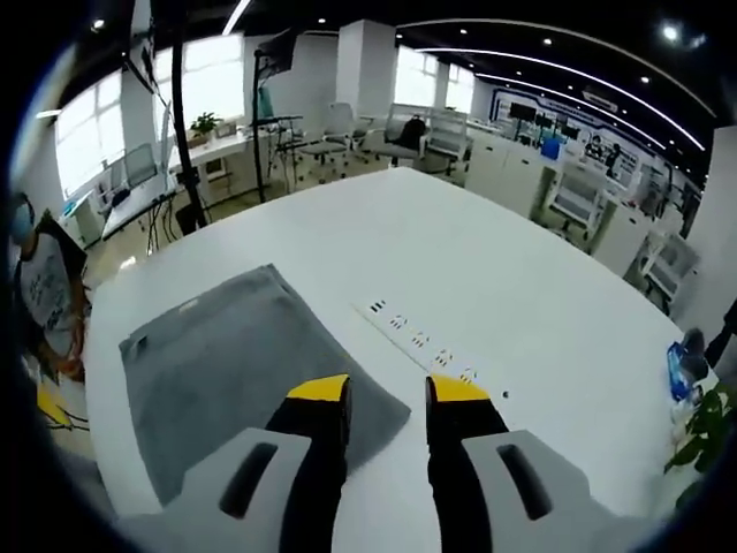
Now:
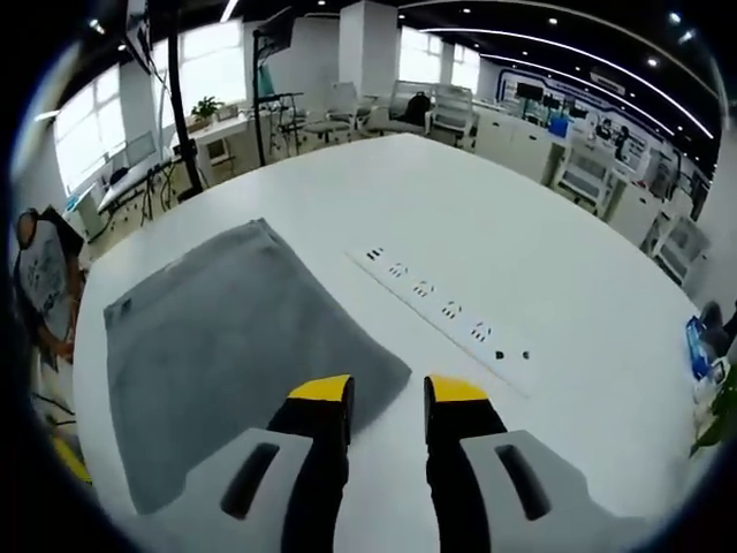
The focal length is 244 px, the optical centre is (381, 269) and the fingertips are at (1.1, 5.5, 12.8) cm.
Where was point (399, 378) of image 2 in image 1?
[399, 418]
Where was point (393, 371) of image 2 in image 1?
[394, 410]
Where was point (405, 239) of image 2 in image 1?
[404, 287]
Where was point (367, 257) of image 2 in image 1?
[371, 310]
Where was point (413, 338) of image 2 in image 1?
[411, 383]
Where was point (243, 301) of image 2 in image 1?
[261, 349]
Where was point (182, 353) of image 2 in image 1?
[205, 395]
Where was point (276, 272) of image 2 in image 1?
[289, 322]
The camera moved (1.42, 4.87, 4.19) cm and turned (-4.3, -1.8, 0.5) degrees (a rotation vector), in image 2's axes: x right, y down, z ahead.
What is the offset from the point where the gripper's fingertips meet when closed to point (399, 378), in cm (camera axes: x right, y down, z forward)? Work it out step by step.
In image 1: (399, 418)
Lens distortion: too large to triangulate
Depth by eye ≈ 20.7 cm
Right of the camera ≈ 1.6 cm
Down from the camera ≈ 10.0 cm
Offset = (right, down, depth) - fingertips = (1.6, 10.0, 20.7) - (1.1, 5.5, 12.8) = (0.5, 4.5, 7.9) cm
Is that point where the fingertips would close? no
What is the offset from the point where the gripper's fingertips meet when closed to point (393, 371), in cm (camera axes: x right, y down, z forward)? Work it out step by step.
In image 1: (394, 410)
Lens distortion: too large to triangulate
Depth by eye ≈ 21.2 cm
Right of the camera ≈ 1.1 cm
Down from the camera ≈ 9.5 cm
Offset = (right, down, depth) - fingertips = (1.1, 9.5, 21.2) - (1.1, 5.5, 12.8) = (0.0, 4.0, 8.4) cm
Is that point where the fingertips would close? no
